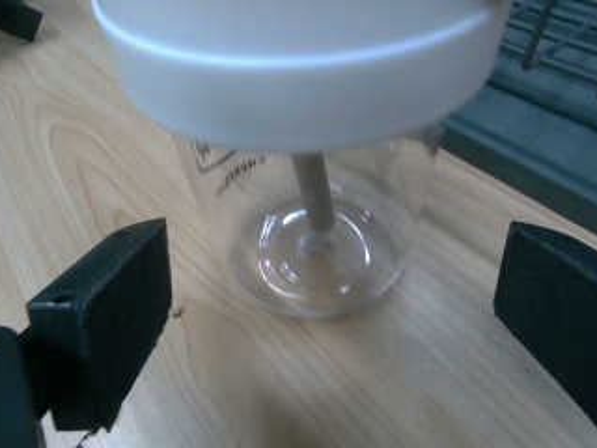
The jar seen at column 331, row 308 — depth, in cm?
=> 14.1 cm
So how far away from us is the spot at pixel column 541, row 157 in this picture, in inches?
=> 6.4 in
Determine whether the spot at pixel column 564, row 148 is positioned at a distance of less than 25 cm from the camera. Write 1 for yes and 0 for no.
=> 1
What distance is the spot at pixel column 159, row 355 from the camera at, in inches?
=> 5.4 in
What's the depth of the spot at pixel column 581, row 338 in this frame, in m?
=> 0.072 m
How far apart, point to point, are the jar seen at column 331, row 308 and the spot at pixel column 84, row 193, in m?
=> 0.131 m
